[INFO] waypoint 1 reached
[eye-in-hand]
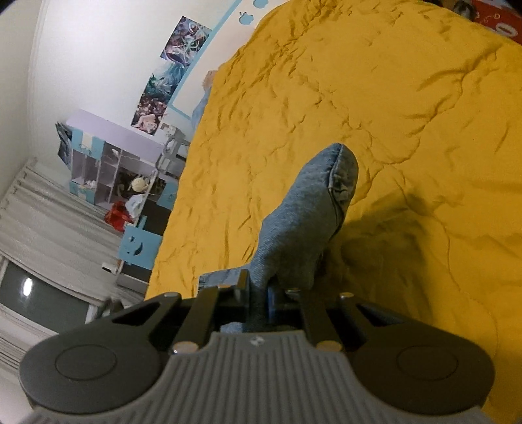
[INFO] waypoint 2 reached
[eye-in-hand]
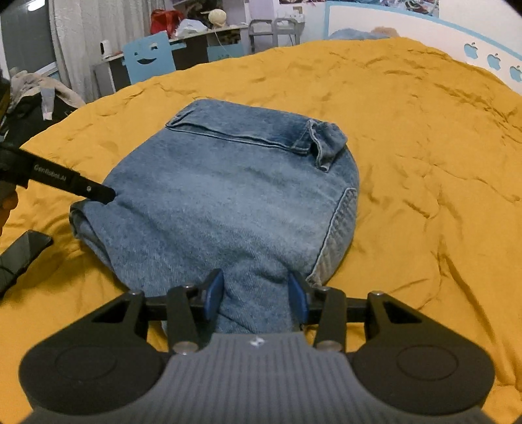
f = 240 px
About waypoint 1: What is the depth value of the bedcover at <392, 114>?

0.32 meters

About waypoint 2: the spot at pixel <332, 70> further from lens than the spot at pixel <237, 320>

yep

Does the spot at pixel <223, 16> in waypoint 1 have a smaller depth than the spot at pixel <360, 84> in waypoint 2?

nope

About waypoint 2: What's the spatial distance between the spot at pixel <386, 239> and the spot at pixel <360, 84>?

0.60 meters

